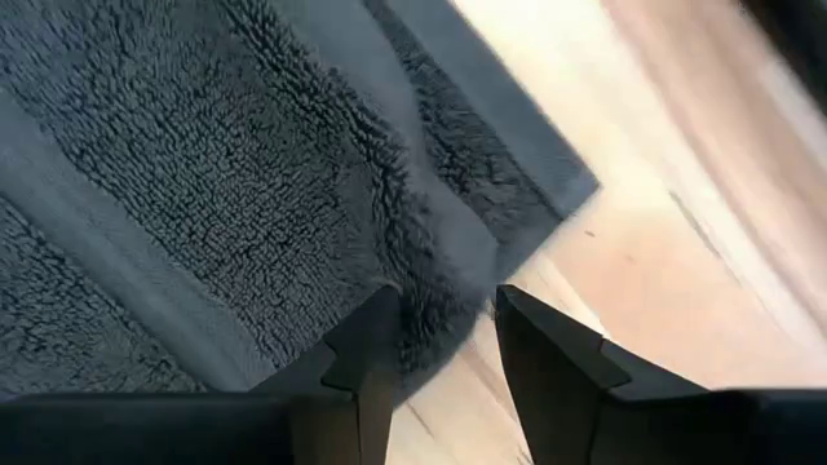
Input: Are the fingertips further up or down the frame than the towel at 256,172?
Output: down
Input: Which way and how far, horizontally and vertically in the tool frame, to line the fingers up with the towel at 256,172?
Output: 52 mm left and 32 mm up
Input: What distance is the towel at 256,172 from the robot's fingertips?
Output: 63 mm
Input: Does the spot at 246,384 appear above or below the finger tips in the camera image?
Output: below
